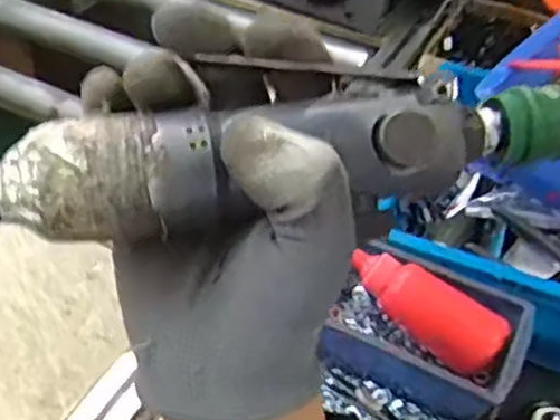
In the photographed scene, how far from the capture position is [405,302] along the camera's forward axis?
1.796 feet

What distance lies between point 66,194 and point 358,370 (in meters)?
0.370

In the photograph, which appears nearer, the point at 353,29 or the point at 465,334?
the point at 465,334

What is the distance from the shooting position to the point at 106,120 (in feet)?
0.764

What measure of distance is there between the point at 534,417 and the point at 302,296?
36.9 centimetres

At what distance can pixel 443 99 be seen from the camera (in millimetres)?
255

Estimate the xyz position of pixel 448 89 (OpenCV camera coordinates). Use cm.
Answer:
(5.3, -3.8, 25.6)

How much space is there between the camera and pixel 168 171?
0.752 feet

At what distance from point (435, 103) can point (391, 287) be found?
31.0cm

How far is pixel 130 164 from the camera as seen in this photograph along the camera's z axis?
22.6 centimetres

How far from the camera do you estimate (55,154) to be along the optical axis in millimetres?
223

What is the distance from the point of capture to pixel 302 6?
102.6 cm

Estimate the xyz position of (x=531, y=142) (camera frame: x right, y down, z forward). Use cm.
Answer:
(8.1, -2.2, 26.5)

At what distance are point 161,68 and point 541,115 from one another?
0.126m

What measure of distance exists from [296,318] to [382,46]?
0.807 m

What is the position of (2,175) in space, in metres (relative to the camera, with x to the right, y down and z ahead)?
(-0.091, -0.012, 0.228)

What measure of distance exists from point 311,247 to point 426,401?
34.3 centimetres

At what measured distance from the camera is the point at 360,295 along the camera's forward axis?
585 millimetres

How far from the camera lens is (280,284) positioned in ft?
0.762
